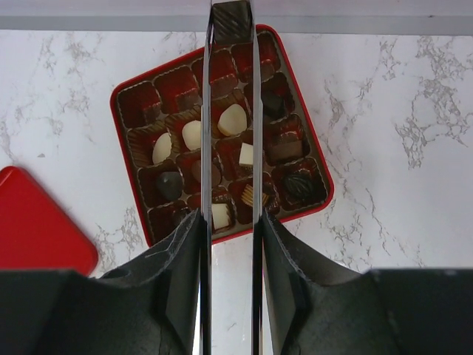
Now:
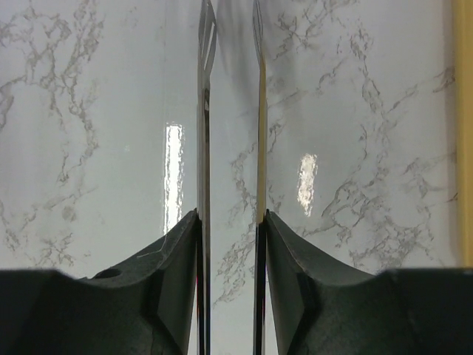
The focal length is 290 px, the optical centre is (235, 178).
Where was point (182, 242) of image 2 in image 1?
on the gripper
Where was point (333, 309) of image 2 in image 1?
on the gripper
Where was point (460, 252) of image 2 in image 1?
out of view
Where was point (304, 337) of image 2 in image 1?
on the gripper
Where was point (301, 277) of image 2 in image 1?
on the gripper
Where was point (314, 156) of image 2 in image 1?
out of view
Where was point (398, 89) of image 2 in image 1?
out of view
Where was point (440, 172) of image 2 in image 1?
out of view
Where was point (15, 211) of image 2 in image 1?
out of view
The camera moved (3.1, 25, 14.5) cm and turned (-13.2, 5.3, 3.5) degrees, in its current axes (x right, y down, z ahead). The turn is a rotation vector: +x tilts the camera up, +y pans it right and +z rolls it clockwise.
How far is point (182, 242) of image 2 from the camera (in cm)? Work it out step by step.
In image 1: it moves with the camera, so can't triangulate
Depth by eye ~ 10.1 cm
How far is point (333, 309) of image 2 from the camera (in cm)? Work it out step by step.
In image 1: it moves with the camera, so can't triangulate
Depth by eye ~ 5.0 cm
